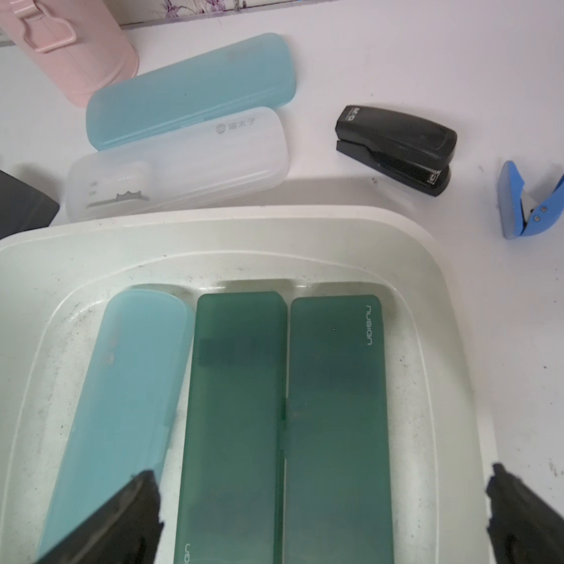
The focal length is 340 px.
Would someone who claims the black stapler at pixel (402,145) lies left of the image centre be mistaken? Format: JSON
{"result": "yes"}
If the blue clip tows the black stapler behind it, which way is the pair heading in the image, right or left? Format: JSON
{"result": "right"}
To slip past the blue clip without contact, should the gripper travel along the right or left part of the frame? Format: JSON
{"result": "left"}
